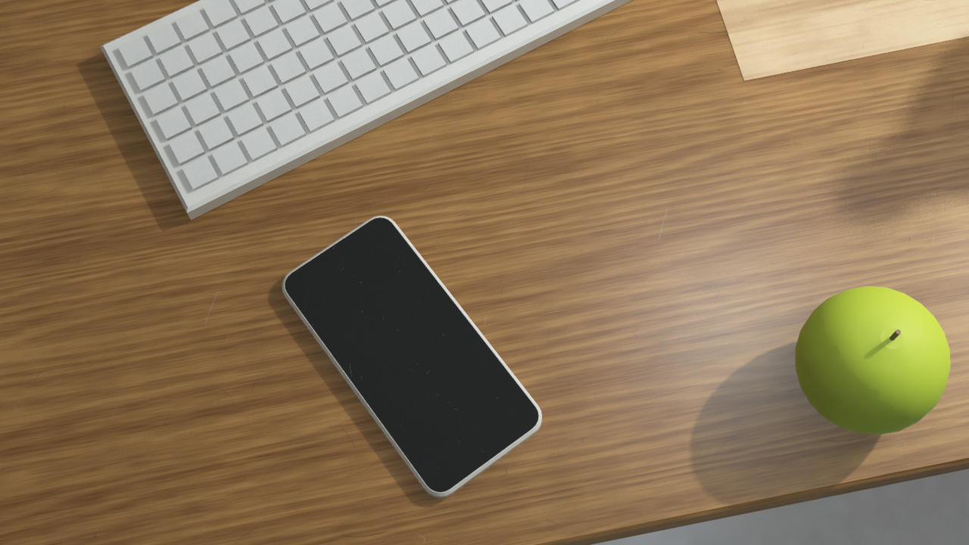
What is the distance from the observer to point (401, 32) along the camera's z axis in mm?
728

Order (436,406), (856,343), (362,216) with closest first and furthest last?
1. (856,343)
2. (436,406)
3. (362,216)

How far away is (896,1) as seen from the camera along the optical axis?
2.466 ft

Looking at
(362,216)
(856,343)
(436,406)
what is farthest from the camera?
(362,216)

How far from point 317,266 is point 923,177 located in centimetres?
36.1

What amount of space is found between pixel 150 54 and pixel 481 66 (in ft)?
0.661

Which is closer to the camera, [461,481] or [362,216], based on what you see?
[461,481]

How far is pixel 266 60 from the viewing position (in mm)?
725

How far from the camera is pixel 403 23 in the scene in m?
0.730

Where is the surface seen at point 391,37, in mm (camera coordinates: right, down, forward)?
(-57, -144, 727)

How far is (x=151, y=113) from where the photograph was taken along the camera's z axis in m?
0.712

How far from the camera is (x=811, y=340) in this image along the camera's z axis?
61.5 centimetres

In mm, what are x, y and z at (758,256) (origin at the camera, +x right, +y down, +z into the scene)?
(159, -9, 689)

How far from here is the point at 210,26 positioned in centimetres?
73.5

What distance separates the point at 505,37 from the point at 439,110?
0.061m

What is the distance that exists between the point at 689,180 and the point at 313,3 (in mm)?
255

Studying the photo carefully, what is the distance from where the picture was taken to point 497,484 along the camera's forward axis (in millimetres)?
642

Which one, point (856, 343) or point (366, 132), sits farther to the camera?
point (366, 132)

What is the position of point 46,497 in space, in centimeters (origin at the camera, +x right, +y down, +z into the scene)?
(-23.6, 12.1, 64.2)

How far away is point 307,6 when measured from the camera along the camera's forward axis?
73.8 cm

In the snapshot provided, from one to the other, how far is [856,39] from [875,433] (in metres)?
0.262

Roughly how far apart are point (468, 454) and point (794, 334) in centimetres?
19.7

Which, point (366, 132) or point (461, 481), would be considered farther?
point (366, 132)
